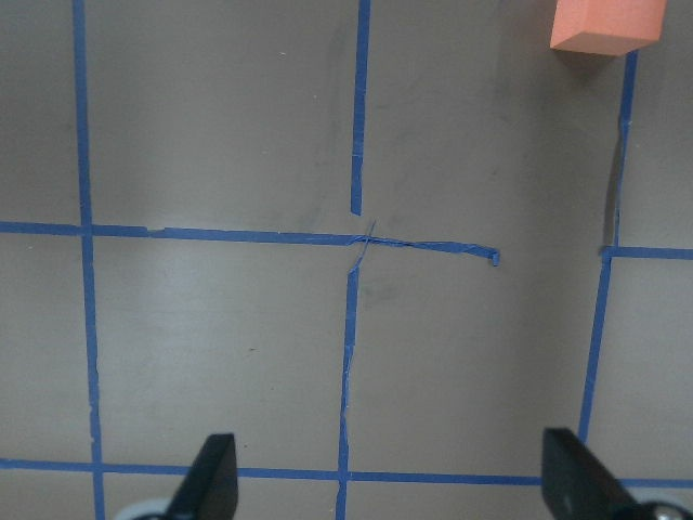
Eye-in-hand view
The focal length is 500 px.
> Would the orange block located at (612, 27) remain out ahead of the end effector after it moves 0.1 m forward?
yes
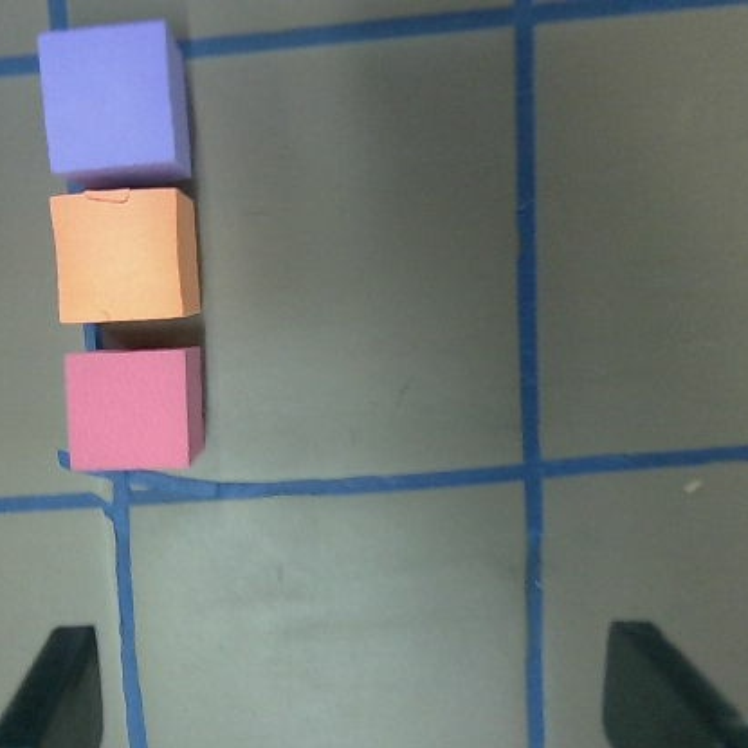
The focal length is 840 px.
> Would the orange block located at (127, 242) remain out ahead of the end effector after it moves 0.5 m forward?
no
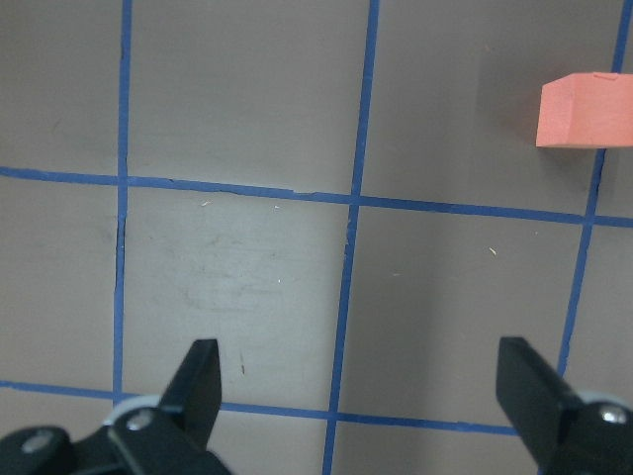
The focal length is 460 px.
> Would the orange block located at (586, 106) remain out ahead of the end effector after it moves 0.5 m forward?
no
